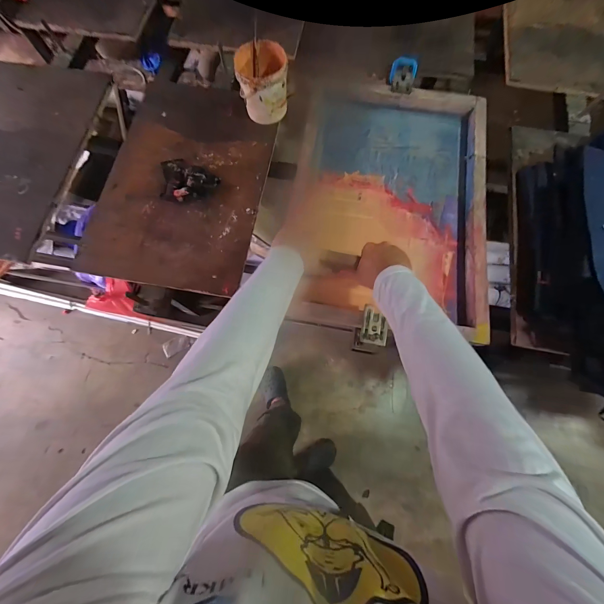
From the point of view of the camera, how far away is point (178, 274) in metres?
0.654

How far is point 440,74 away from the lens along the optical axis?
898 mm

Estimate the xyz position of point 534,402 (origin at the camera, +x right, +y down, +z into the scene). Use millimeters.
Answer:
(1156, 500, 1389)

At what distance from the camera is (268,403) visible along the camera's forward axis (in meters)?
1.379

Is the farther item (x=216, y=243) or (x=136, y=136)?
(x=136, y=136)

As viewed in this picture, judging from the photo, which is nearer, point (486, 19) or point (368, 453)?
point (368, 453)

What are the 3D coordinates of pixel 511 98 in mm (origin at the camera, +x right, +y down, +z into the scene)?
(1359, -1315, 1810)

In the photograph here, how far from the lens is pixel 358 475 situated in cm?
136.5

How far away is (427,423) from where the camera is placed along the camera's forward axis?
1.055 ft

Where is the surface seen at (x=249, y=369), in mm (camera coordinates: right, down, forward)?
(-57, 73, 304)

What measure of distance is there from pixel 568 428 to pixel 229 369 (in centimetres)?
178.7

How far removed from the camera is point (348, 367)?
1.439 meters

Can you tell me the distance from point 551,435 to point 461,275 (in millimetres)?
1315

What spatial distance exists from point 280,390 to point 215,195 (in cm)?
105.3

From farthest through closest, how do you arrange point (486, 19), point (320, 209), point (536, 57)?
point (486, 19) → point (536, 57) → point (320, 209)

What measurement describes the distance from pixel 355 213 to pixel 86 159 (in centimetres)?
171.0

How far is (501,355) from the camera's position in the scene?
4.846 ft

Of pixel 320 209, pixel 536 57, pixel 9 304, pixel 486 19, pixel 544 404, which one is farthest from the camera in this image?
pixel 486 19

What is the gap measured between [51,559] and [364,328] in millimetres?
507

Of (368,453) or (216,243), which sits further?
(368,453)

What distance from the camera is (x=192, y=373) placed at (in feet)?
0.883

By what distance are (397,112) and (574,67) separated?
53.2 centimetres

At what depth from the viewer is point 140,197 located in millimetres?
690
